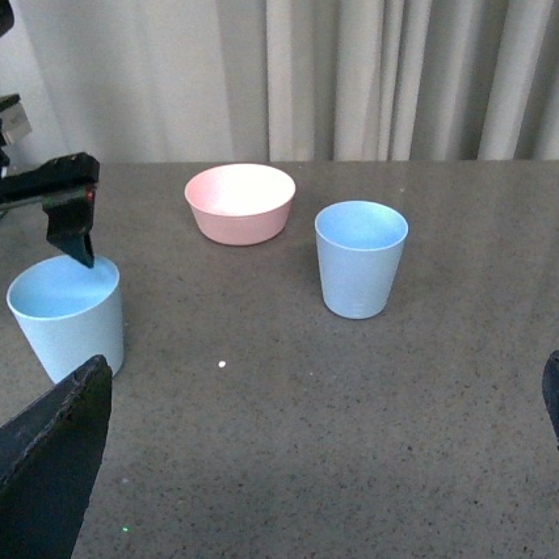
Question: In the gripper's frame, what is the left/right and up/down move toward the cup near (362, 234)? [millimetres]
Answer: It's 64 millimetres to the right and 155 millimetres down.

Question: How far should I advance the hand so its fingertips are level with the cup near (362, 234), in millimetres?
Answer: Close to 342 millimetres.

